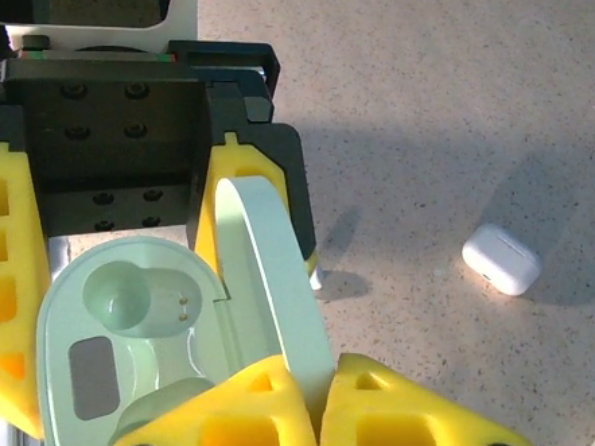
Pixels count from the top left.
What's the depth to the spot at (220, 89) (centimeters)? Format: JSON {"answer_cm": 15.0}
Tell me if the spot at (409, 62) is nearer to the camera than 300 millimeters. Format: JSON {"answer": false}
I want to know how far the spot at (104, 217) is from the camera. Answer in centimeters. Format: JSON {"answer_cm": 17.4}
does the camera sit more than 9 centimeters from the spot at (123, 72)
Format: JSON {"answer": true}
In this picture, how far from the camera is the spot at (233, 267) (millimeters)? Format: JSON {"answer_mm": 123}
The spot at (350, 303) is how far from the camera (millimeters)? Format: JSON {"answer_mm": 413}
